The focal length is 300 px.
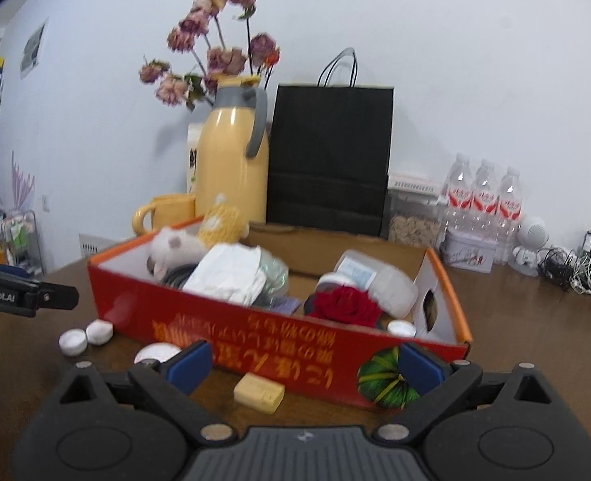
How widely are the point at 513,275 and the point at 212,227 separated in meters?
0.585

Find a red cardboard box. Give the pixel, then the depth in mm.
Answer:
[233, 325], 197 mm

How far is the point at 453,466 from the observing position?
3.8 centimetres

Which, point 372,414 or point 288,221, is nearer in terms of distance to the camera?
point 372,414

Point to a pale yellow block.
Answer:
(260, 392)

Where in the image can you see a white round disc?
[158,353]

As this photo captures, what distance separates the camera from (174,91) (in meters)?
0.543

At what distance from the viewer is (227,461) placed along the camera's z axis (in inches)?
1.71

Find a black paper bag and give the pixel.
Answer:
[332,159]

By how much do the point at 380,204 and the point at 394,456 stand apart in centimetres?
55.8

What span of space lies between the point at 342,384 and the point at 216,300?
0.341ft

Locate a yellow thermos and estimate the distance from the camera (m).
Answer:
(233, 163), 0.506 m

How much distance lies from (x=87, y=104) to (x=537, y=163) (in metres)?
1.535

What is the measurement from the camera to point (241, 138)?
0.498m

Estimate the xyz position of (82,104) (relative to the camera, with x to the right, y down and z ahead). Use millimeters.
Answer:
(-907, -607, 949)

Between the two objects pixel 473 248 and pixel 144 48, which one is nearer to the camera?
pixel 473 248

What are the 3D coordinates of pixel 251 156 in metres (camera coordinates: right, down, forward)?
(-0.076, -0.145, 0.502)

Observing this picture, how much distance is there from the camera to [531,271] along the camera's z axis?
0.527 m

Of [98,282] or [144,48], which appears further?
[144,48]

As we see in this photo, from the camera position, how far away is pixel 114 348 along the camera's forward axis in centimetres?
22.8

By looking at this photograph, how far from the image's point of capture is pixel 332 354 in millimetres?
181

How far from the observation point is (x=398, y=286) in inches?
11.69
